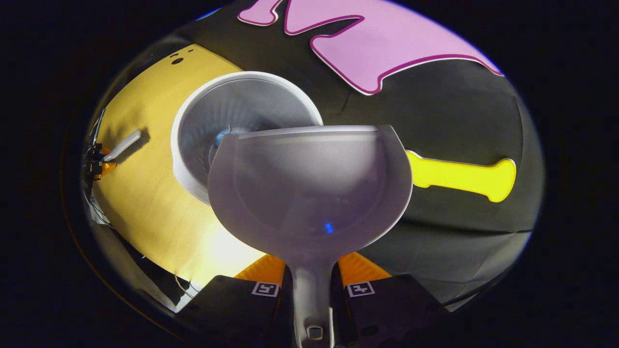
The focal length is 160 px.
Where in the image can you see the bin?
[193,145]

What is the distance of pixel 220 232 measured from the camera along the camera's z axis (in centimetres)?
34.9

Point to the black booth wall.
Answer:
(459, 111)

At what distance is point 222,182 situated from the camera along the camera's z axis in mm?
141

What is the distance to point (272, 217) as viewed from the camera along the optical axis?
0.152 m

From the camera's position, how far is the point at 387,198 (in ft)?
0.467

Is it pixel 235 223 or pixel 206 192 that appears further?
pixel 206 192

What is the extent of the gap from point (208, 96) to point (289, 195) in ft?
0.666

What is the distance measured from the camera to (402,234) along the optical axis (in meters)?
0.551

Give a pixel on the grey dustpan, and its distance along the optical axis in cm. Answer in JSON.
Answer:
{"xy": [309, 193], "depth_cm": 16.2}

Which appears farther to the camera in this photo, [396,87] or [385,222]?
[396,87]

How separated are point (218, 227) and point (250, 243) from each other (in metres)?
0.326

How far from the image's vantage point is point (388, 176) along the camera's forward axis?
0.152m

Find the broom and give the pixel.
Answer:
(123, 145)

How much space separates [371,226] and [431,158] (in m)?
0.235

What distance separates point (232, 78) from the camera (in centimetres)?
16.3

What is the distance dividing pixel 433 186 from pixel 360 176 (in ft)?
0.963

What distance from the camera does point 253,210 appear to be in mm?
152

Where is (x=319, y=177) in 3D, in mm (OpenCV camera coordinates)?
(10, -1, 162)

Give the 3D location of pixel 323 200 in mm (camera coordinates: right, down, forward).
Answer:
(13, 27, 159)

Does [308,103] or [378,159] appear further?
[308,103]
